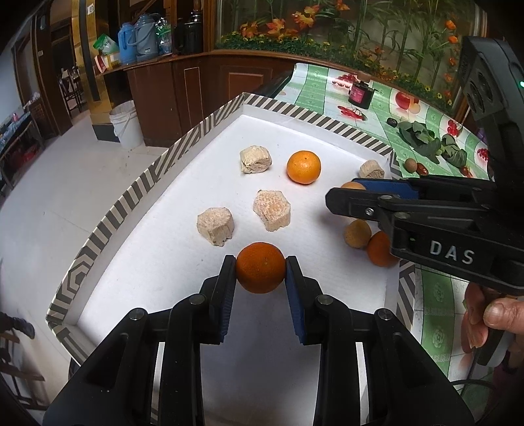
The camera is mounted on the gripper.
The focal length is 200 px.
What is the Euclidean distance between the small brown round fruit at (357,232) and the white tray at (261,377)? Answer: 13 cm.
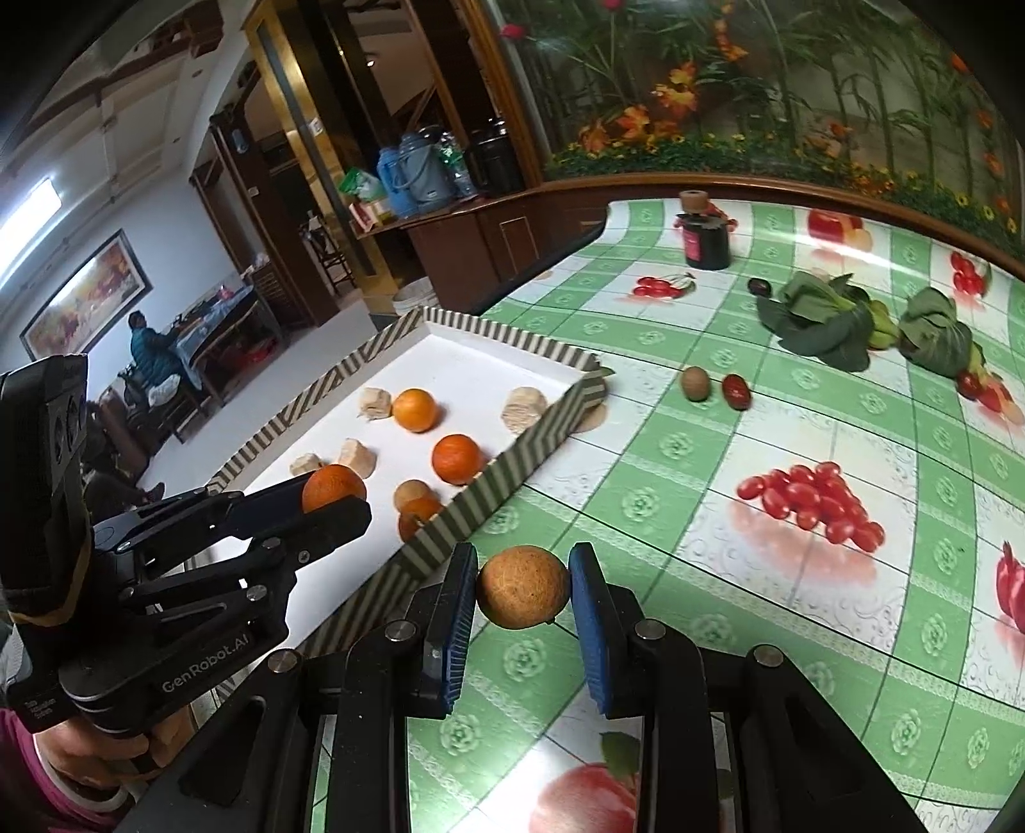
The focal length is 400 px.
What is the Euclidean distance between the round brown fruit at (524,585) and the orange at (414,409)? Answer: 21 cm.
